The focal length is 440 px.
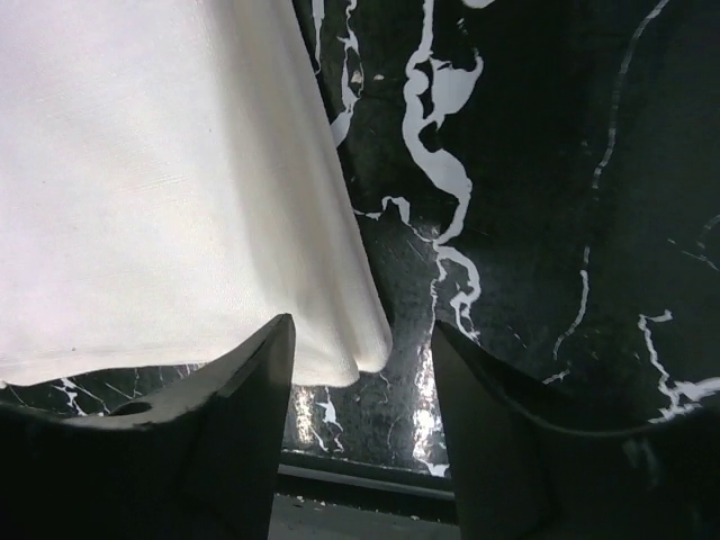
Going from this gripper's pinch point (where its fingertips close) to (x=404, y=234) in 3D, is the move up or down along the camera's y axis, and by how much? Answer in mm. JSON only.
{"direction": "up", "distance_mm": 35}

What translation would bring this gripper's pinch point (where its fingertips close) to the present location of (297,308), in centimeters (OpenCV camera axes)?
(-2.5, -0.6, 2.4)

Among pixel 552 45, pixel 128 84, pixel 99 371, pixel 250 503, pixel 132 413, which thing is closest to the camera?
pixel 132 413

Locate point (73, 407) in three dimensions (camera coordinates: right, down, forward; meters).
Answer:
(-0.180, 0.082, 0.270)

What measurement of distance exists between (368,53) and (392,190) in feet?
0.15

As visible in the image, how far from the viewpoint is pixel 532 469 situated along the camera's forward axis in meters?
0.06

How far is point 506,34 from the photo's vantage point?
12.9 centimetres

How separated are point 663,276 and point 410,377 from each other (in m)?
0.11

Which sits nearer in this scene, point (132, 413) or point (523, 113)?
point (132, 413)

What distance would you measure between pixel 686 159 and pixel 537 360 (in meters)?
0.09

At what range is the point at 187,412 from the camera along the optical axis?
0.240 feet

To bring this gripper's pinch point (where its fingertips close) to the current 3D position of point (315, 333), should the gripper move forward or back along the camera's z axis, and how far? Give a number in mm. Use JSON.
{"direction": "forward", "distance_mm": 24}

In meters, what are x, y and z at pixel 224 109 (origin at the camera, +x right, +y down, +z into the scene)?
(-0.047, -0.055, 0.147)

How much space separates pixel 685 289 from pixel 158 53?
0.20 m

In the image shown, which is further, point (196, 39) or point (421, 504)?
point (421, 504)

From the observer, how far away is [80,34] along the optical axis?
14.7cm

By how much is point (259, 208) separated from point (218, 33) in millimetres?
58

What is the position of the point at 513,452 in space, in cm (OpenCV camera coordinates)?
(2.4, 2.9, 7.1)

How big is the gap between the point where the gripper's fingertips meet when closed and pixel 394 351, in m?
0.06

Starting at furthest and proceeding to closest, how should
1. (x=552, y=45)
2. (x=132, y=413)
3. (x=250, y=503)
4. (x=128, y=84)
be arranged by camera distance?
(x=128, y=84)
(x=552, y=45)
(x=250, y=503)
(x=132, y=413)

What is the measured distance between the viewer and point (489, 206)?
0.515 feet

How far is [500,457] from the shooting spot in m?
0.08

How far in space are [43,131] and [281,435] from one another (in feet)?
0.49

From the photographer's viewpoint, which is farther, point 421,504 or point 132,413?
point 421,504

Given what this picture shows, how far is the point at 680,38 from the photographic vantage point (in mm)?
122

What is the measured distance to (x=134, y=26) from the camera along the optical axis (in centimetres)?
14.3

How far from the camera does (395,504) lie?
0.876 feet
